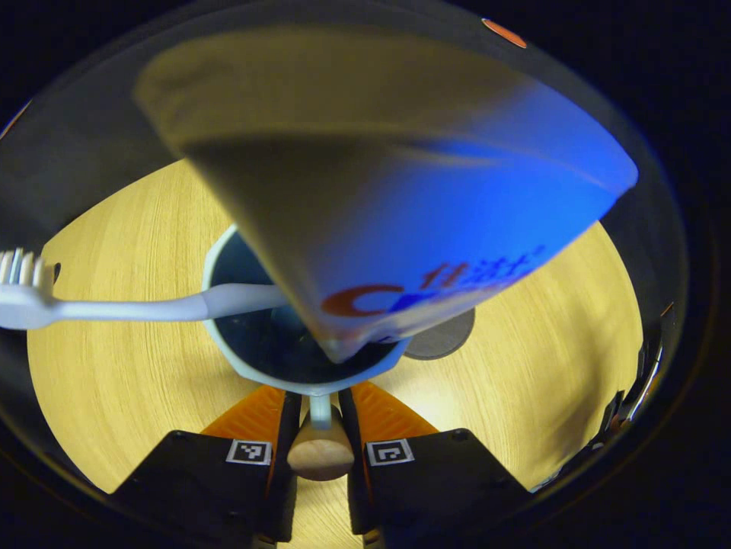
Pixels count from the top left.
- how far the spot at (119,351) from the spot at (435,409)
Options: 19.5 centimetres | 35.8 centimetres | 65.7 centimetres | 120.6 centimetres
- 35.8 centimetres
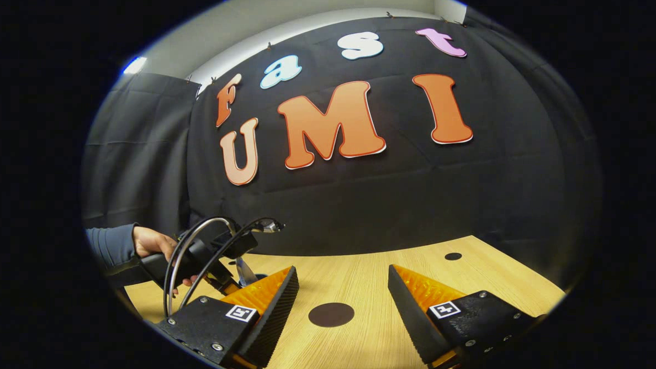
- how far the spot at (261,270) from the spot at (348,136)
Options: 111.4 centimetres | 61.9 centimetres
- 61.9 centimetres
